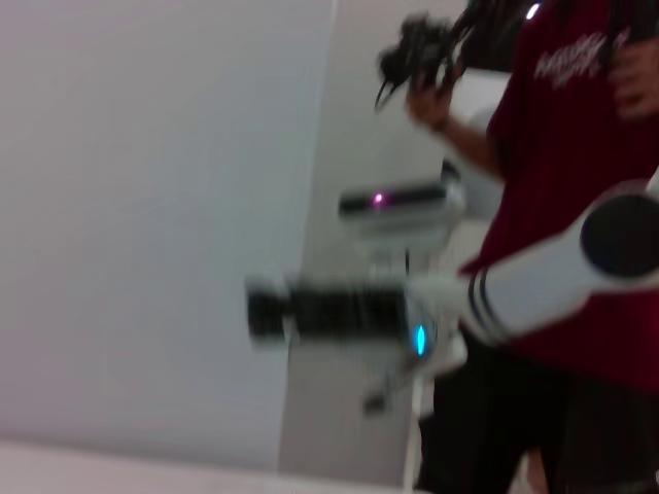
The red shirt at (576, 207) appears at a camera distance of 89.0 cm.
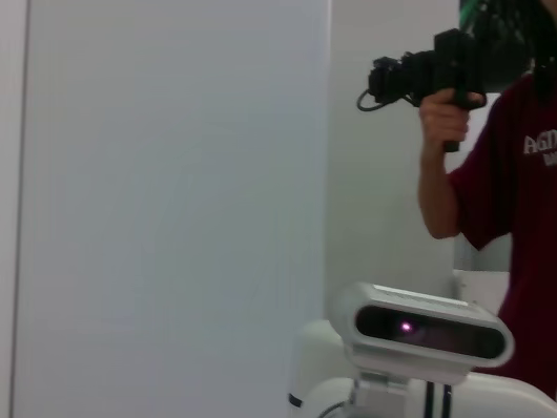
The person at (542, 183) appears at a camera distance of 102.3 cm.
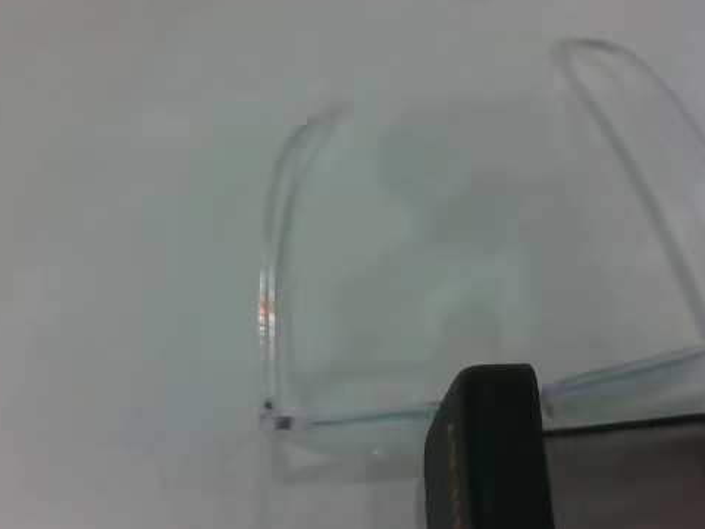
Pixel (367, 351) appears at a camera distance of 30.7 cm.
